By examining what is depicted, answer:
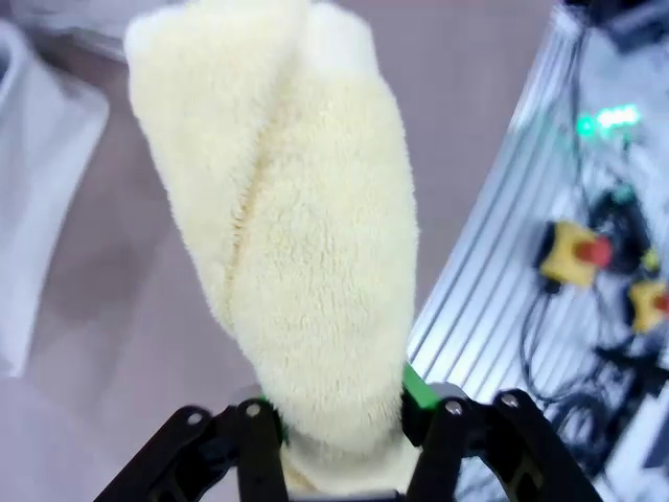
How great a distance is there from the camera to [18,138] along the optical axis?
171 millimetres

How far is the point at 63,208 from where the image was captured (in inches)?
10.30

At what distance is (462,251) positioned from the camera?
0.477 meters

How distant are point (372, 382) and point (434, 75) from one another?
292mm

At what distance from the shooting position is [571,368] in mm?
513

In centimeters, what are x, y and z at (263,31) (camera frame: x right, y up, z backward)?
(-1.6, 5.3, -7.7)

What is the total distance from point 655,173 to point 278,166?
2.493 ft

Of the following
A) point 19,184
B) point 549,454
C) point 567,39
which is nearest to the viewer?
point 549,454

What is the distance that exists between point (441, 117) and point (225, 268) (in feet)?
0.898

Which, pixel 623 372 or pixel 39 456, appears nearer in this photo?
pixel 39 456

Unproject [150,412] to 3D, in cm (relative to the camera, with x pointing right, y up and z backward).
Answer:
(-16.4, -13.8, -29.1)

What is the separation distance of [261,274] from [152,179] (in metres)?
0.232

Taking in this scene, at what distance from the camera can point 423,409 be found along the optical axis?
0.104 meters

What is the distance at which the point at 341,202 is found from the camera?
93 millimetres

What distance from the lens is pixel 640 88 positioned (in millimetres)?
373

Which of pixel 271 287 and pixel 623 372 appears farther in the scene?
pixel 623 372

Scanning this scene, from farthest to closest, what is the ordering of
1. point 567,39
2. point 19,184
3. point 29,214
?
point 567,39
point 29,214
point 19,184

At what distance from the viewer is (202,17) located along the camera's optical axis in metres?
0.076

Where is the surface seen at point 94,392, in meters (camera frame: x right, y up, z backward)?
(-0.218, -0.124, -0.282)

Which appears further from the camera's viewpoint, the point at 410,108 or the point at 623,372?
the point at 623,372

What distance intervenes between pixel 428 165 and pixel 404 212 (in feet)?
0.743

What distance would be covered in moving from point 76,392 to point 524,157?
2.004ft

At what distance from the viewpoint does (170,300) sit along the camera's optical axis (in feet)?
0.945
